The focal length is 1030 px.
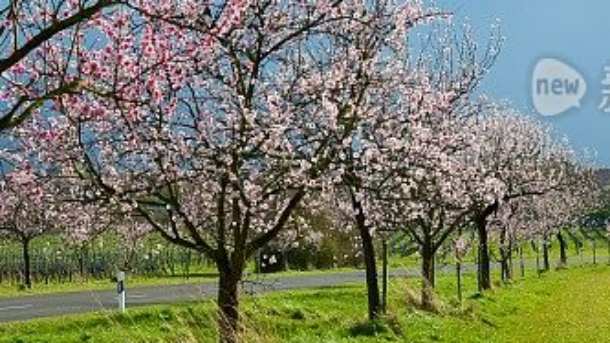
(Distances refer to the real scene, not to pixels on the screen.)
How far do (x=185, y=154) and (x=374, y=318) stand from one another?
965cm

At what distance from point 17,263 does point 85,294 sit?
19704 mm

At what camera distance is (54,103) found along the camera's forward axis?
11651mm

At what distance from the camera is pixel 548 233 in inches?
3114

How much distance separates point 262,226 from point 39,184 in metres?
4.29

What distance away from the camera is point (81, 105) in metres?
13.0

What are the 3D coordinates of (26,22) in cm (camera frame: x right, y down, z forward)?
(-304, -161, 1100)

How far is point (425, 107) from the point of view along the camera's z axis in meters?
26.9

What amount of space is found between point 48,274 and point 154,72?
4815 centimetres

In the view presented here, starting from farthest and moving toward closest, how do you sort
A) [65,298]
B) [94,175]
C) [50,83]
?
[65,298] > [94,175] > [50,83]

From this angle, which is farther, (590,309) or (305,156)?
(590,309)

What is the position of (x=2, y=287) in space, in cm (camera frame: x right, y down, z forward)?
(-1452, 557, 4917)

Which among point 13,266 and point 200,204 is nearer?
point 200,204

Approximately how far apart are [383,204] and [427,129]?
2.26 m

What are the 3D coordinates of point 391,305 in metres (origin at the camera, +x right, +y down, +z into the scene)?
(2.41, 3.78, 30.27)

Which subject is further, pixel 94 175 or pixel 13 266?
pixel 13 266

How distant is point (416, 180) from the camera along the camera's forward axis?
86.5 feet

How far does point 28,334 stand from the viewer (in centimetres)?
2130

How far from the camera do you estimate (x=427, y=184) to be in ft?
91.3

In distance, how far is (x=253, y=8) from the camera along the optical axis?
18413 millimetres

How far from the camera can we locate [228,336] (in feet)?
57.3

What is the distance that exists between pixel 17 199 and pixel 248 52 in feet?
16.8

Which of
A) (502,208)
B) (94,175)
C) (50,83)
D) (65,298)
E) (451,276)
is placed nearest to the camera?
(50,83)
